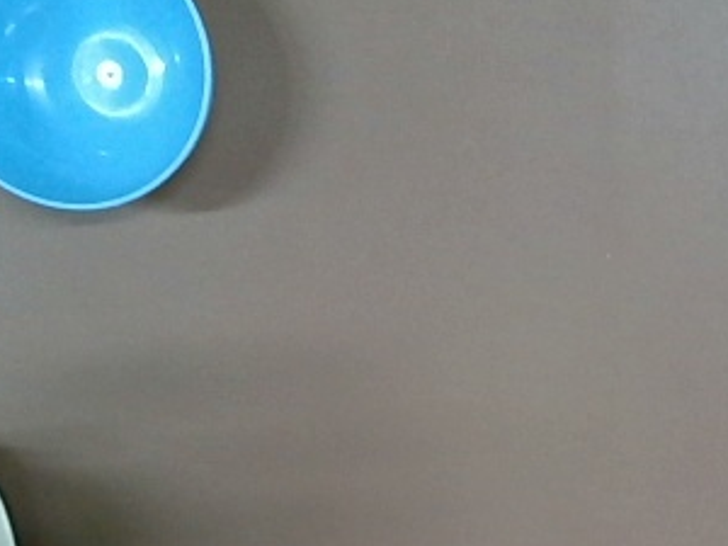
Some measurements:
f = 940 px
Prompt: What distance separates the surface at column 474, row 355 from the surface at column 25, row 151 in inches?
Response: Close to 10.0 inches.

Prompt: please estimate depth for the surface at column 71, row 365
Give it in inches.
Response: Its depth is about 22.1 inches.

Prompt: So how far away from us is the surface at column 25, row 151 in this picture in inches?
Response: Estimated at 20.4 inches.

